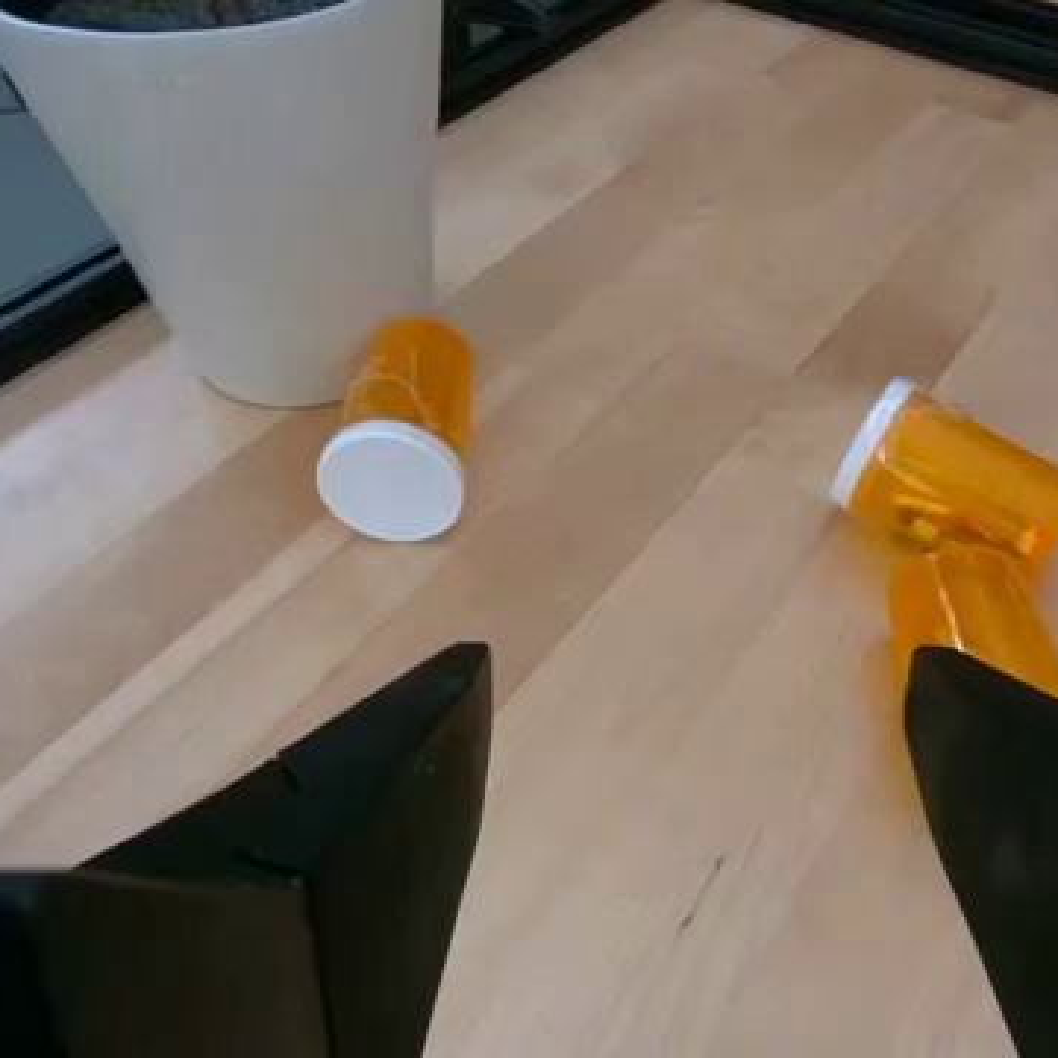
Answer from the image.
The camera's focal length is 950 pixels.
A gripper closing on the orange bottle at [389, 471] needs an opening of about 0.04 m.
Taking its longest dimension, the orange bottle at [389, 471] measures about 0.08 m.
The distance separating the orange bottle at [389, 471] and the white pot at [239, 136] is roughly 0.10 m.
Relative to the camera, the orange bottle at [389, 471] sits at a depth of 0.29 m.
